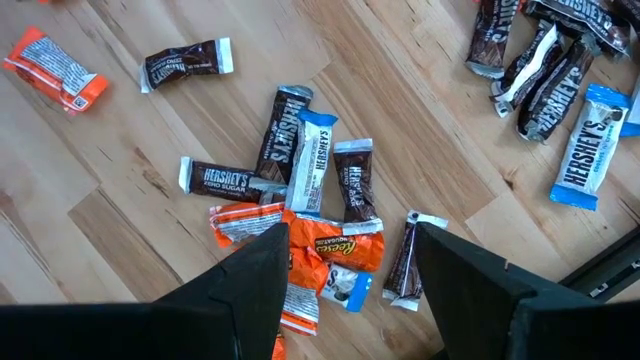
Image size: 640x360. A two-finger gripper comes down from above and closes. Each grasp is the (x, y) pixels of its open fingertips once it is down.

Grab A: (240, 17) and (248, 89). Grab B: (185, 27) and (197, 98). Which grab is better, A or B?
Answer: B

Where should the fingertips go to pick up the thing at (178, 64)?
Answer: [[179, 36], [191, 92]]

